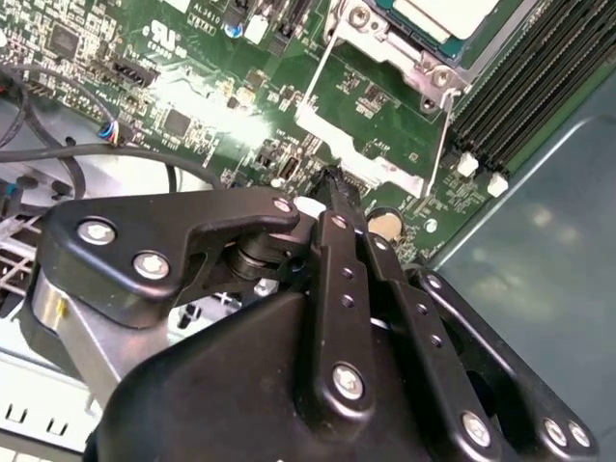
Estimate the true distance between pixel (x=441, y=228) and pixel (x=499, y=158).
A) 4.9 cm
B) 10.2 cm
A
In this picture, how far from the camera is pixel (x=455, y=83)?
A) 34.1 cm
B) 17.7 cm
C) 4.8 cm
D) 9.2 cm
B
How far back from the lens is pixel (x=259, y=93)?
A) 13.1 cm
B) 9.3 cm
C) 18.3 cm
C
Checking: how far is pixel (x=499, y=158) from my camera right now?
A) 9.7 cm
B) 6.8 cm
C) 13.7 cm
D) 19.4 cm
D
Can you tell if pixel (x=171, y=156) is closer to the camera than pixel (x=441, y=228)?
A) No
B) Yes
B
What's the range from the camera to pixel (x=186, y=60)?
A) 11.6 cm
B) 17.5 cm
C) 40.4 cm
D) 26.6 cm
B
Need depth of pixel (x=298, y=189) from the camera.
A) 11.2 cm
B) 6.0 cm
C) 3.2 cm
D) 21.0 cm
D
